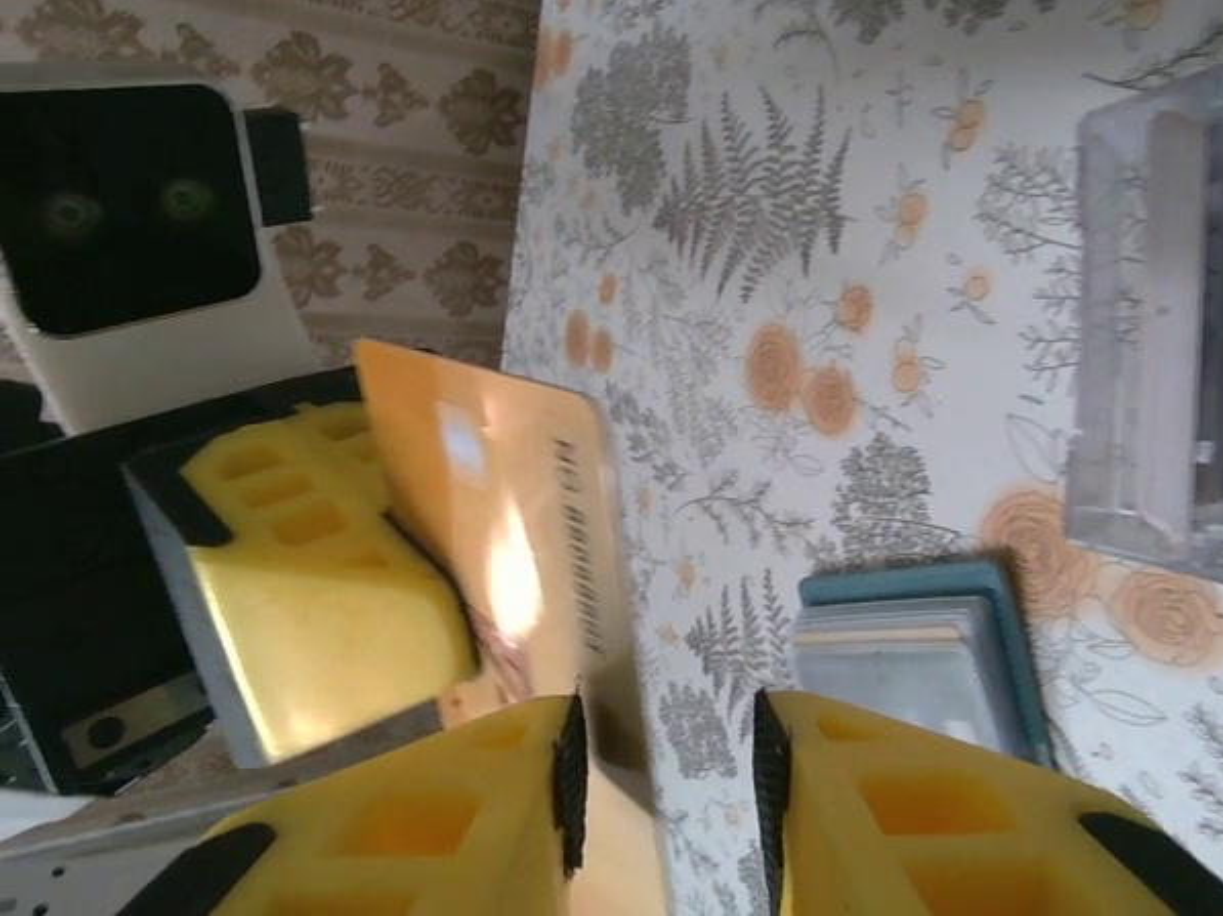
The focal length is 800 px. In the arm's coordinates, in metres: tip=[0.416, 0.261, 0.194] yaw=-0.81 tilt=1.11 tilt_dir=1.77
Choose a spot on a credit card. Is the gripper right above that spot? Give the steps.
Credit card: at (507, 527)
Spot straight below the gripper: (671, 728)
Error right in the picture: about -0.009 m
Error up in the picture: about 0.024 m
Picture right, in the arm's axes = (cos(yaw), sin(yaw)) = (cos(-0.81), sin(-0.81)) = (0.689, -0.724)
Picture up, in the arm's axes = (-sin(yaw), cos(yaw)) = (0.724, 0.689)
Move = error right * picture right + error up * picture up = -0.009 * (0.689, -0.724) + 0.024 * (0.724, 0.689) = (0.011, 0.023) m
New position = tip + move = (0.416, 0.261) + (0.011, 0.023) = (0.427, 0.284) m
Distance to move = sqrt(0.011^2 + 0.023^2) = 0.025 m
Lined up (within 0.02 m)? 0.025 >= 0.02, so no
